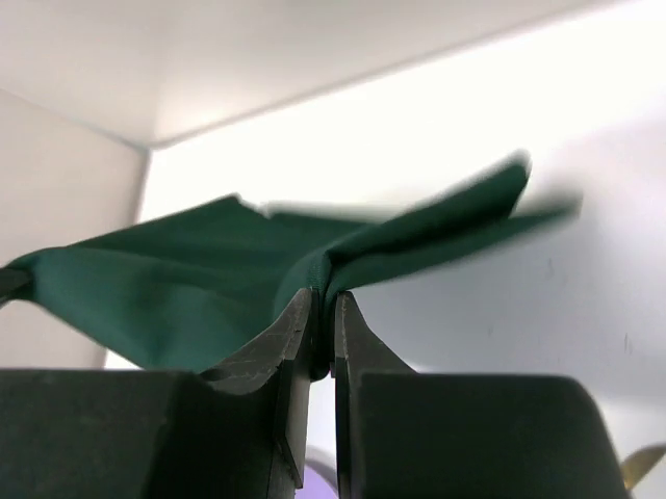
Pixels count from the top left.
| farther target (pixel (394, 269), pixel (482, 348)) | pixel (482, 348) |
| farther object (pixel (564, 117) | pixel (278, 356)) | pixel (564, 117) |
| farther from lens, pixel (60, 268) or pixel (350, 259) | pixel (60, 268) |
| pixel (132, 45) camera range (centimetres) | 56 |
